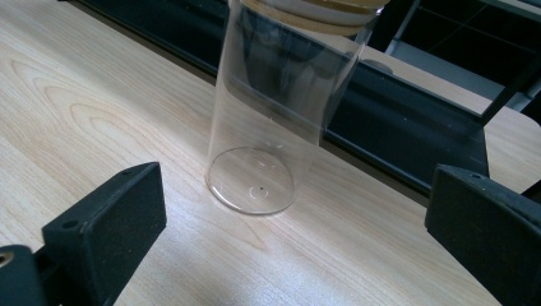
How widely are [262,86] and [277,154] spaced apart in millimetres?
37

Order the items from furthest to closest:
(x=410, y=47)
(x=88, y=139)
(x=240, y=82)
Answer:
(x=410, y=47)
(x=88, y=139)
(x=240, y=82)

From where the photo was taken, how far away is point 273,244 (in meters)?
0.158

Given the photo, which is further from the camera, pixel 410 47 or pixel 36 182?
pixel 410 47

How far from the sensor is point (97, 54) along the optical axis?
0.262 meters

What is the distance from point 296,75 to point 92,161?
0.453ft

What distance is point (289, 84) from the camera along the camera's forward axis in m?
0.114

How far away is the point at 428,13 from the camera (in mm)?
1694

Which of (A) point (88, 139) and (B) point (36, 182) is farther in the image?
(A) point (88, 139)

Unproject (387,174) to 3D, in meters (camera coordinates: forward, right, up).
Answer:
(0.235, 0.100, -0.018)

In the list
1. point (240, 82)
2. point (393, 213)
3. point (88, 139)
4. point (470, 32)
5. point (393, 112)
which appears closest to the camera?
point (240, 82)

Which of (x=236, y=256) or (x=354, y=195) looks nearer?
(x=236, y=256)

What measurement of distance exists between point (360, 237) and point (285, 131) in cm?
9.5

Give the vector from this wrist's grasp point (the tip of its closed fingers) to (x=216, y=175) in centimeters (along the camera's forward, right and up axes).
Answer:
(5.0, -4.0, -0.7)

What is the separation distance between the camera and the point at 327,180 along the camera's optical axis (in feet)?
0.688

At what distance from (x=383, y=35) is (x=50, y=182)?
2.109 metres

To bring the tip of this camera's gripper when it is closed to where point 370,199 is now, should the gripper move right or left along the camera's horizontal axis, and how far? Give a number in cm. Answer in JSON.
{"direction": "right", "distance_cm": 6.6}

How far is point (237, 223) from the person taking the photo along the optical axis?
16.3 centimetres

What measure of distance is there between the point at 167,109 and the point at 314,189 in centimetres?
13.4

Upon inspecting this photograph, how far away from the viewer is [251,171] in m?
0.147

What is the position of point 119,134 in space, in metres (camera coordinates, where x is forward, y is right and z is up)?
(0.192, -0.105, 0.013)

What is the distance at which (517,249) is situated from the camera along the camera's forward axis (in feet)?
0.204

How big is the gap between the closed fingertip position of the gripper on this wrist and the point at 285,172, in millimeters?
36

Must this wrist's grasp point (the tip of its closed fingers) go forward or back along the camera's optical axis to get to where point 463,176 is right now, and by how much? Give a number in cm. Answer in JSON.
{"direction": "back", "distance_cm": 3.4}

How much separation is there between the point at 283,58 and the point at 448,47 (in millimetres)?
2069

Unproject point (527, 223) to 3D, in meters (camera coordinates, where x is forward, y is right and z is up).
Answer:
(0.060, 0.056, -0.016)

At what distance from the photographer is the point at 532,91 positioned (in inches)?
55.82
